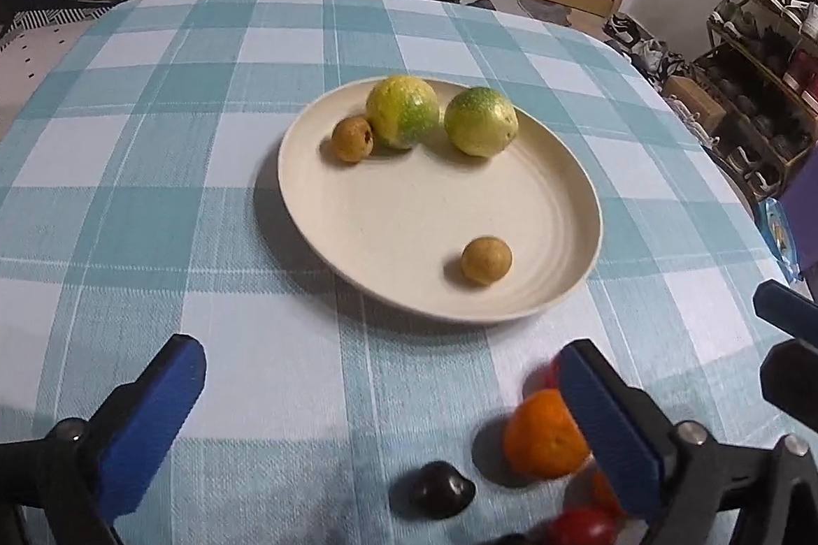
Prompt: The cream plate at pixel x=394, y=221 or the small yellow fruit at pixel x=488, y=258, farther from camera?
Response: The cream plate

Prompt: Say how far the small yellow fruit at pixel x=488, y=258 is from the cream plate at pixel x=394, y=221. [inches]
Response: 2.4 inches

Prompt: Ignore everything else; how wide is the small yellow fruit at pixel x=488, y=258 in inches?
Response: 1.0 inches

